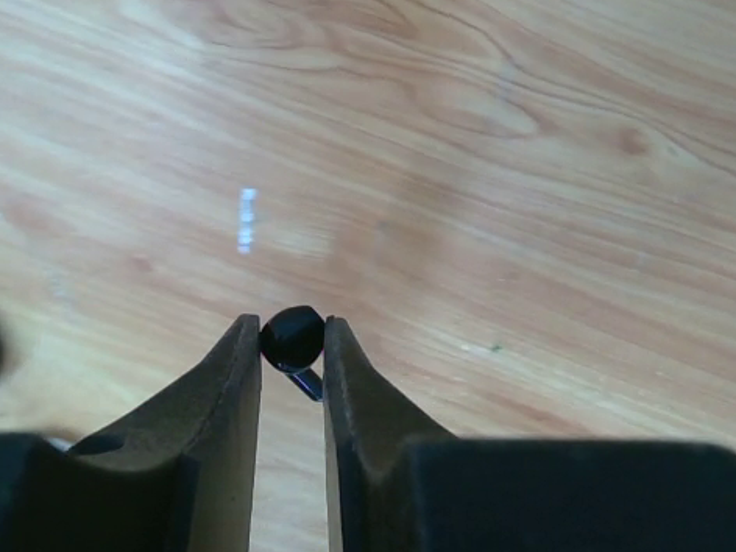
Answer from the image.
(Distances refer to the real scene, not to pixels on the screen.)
How far does the point at (618, 7) sit from the point at (354, 84)? Answer in a sentence.

A string stretched from the point at (354, 84) to the point at (618, 7) would measure 8.4 cm.

Compute the norm of the vector from the point at (598, 84) to the point at (187, 438). Answer in a sentence.

A string stretched from the point at (598, 84) to the point at (187, 438) would measure 17.4 cm.

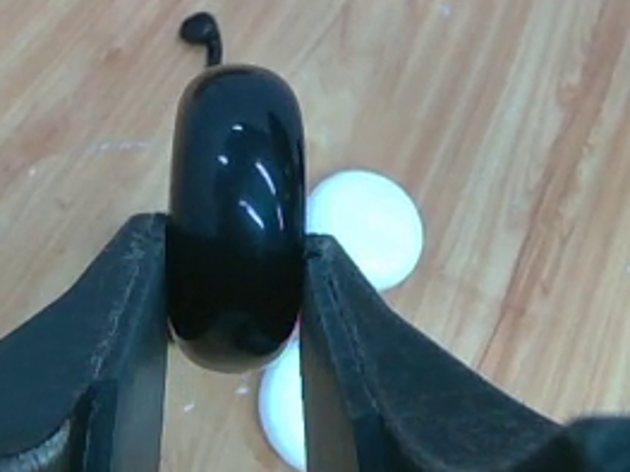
How far does the point at (437, 434) sit from the point at (202, 427)? Answer in a sentence.

A string stretched from the point at (202, 427) to the point at (437, 434) would measure 27.6 cm.

Compute the norm of the vector from the point at (509, 120) to the point at (53, 27). Answer in a sentence.

A string stretched from the point at (509, 120) to the point at (53, 27) would measure 21.0 cm.

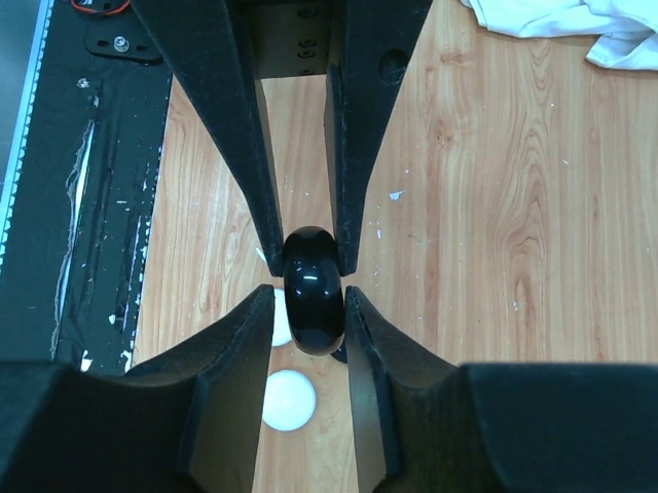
How far does the point at (229, 84) sit from the point at (586, 281)? Answer in a sentence.

A string stretched from the point at (586, 281) to the point at (229, 84) would measure 42.6 cm.

Compute the norm of the vector from the point at (222, 166) to the point at (264, 266). Answer in a sentence.

A string stretched from the point at (222, 166) to the point at (264, 266) would measure 10.3 cm.

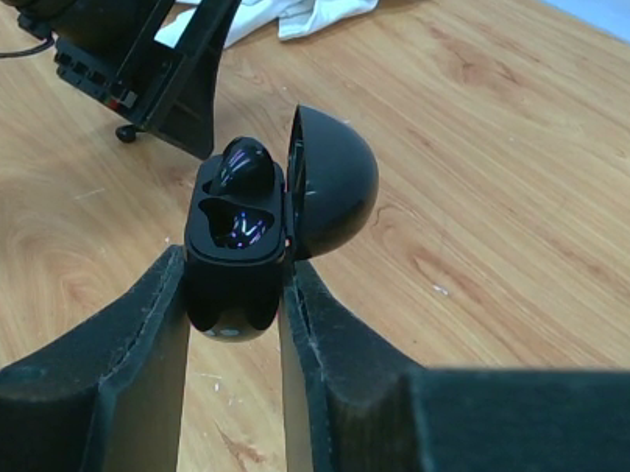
How far does the point at (169, 59) sit from the point at (479, 239)? Answer in a sentence.

A string stretched from the point at (479, 239) to the point at (169, 59) would measure 22.3 cm.

Compute the norm of the vector from the point at (122, 242) to the point at (276, 471). Answer in a sentence.

A string stretched from the point at (122, 242) to the point at (276, 471) would measure 17.0 cm.

